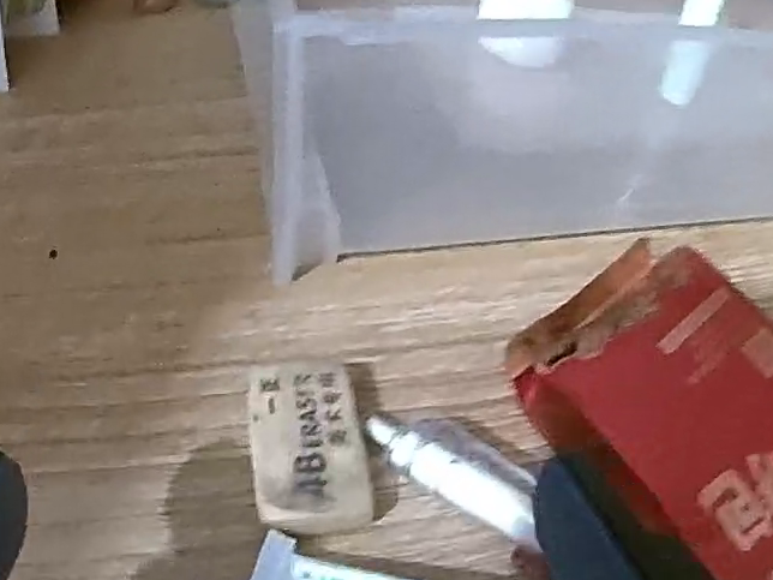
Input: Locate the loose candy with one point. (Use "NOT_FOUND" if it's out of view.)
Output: NOT_FOUND
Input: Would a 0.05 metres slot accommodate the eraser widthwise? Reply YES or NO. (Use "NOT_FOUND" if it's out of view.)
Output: YES.
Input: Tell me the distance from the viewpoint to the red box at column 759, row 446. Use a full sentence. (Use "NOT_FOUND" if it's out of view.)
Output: From where the picture was taken, the red box at column 759, row 446 is about 0.13 metres away.
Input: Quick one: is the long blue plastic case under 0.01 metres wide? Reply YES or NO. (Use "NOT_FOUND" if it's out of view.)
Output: NOT_FOUND
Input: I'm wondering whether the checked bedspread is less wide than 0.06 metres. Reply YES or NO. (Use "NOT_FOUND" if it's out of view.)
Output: NOT_FOUND
